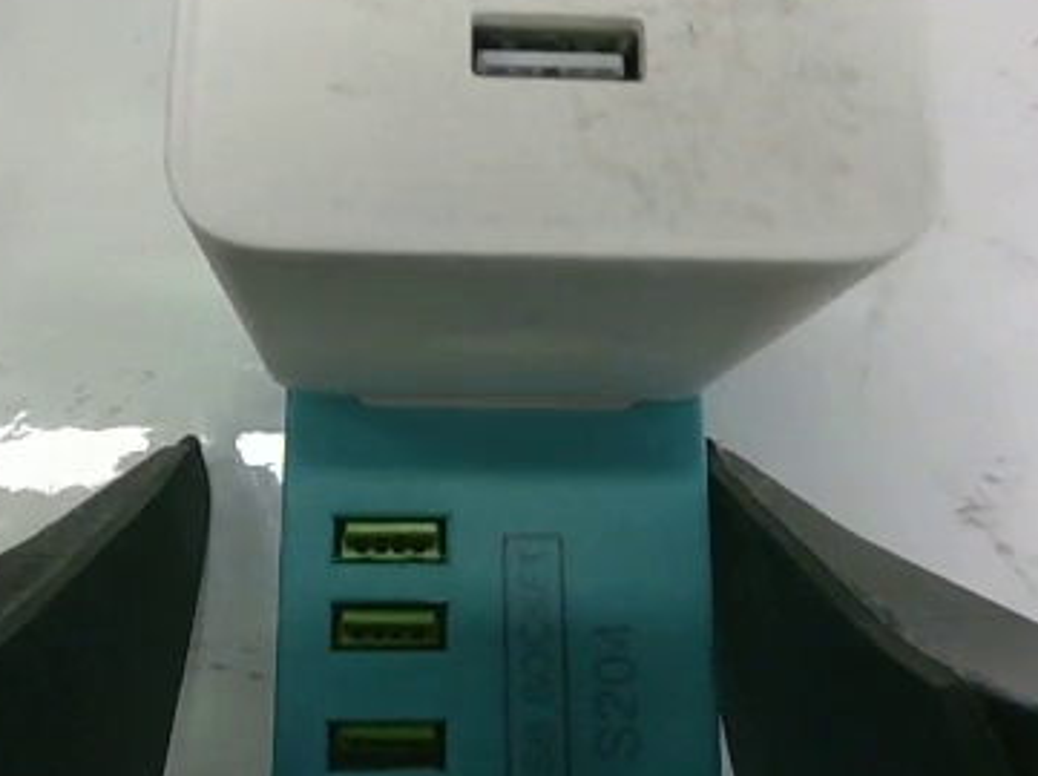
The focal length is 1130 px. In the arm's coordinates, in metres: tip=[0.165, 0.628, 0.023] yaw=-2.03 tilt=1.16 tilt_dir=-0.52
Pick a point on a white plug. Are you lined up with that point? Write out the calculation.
White plug: at (536, 125)
Going straight down, the gripper lands at: (443, 484)
Error right in the image ≈ -0.002 m
Error up in the image ≈ 0.013 m
Image right, in the arm's axes = (cos(yaw), sin(yaw)) = (cos(-2.03), sin(-2.03)) = (-0.443, -0.896)
Image up, in the arm's axes = (-sin(yaw), cos(yaw)) = (0.896, -0.443)
Move = error right · image right + error up · image up = -0.002 · (-0.443, -0.896) + 0.013 · (0.896, -0.443) = (0.013, -0.004) m
Target = tip + move = (0.165, 0.628) + (0.013, -0.004) = (0.178, 0.624) m
Distance to move = √(0.013² + (-0.004)²) = 0.014 m
Lined up (within 0.02 m)? 0.014 < 0.02, so yes
